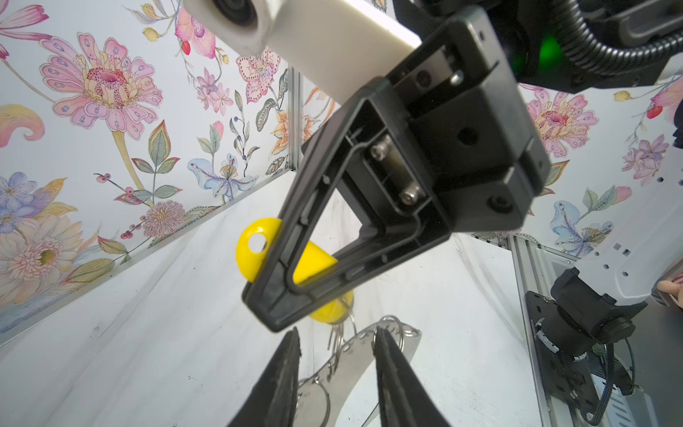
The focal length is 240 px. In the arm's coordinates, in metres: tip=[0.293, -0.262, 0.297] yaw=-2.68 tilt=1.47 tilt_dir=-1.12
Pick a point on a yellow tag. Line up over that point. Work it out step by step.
Yellow tag: at (251, 267)
Going straight down, the gripper lands: below the picture
Gap right in the picture ≈ -0.032 m
Gap up in the picture ≈ 0.006 m
Picture right, in the arm's axes = (cos(yaw), sin(yaw)) = (cos(-2.68), sin(-2.68)) = (-0.895, -0.445)
Picture up, in the arm's axes = (-sin(yaw), cos(yaw)) = (0.445, -0.895)
Move = gap right * picture right + gap up * picture up = -0.032 * (-0.895, -0.445) + 0.006 * (0.445, -0.895) = (0.031, 0.009) m
New position = tip + move = (0.293, -0.262) + (0.031, 0.009) = (0.324, -0.253) m
Distance to move = sqrt(0.031^2 + 0.009^2) = 0.032 m
Lined up before moving (within 0.02 m)? 0.032 >= 0.02, so no
